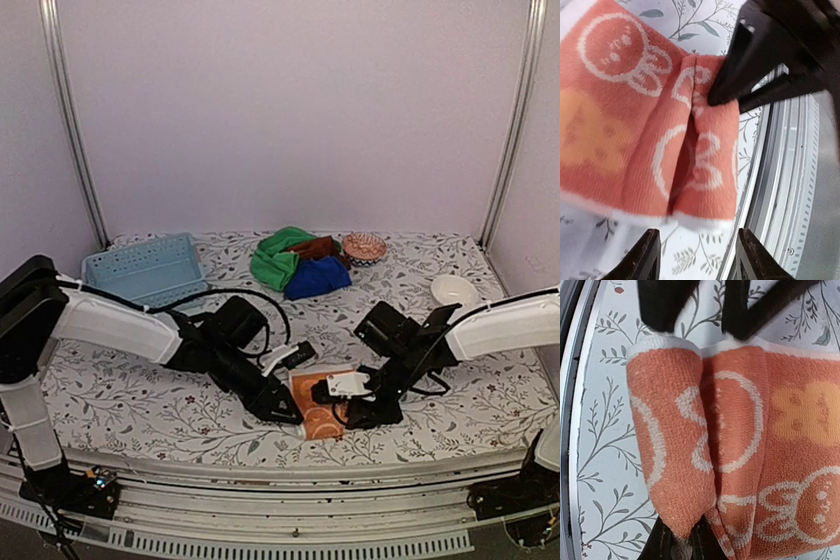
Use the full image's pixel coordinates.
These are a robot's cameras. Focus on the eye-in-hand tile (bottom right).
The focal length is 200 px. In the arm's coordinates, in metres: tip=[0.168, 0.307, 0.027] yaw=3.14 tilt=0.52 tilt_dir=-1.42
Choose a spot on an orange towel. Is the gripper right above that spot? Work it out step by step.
Orange towel: pixel (742, 426)
Going straight down, the gripper lands at: (684, 507)
Gap right in the image ≈ 0.030 m
Gap up in the image ≈ 0.047 m
Image right, in the arm's axes = (cos(yaw), sin(yaw)) = (cos(3.14), sin(3.14)) = (-1.000, 0.002)
Image up, in the arm's axes = (-sin(yaw), cos(yaw)) = (-0.002, -1.000)
Move = gap right · image right + gap up · image up = 0.030 · (-1.000, 0.002) + 0.047 · (-0.002, -1.000) = (-0.030, -0.047) m
Goal = tip + move = (0.168, 0.307) + (-0.030, -0.047) = (0.138, 0.260) m
Length of the move = √((-0.030)² + (-0.047)²) = 0.056 m
Lined up (within 0.02 m)? 0.056 ≥ 0.02, so no
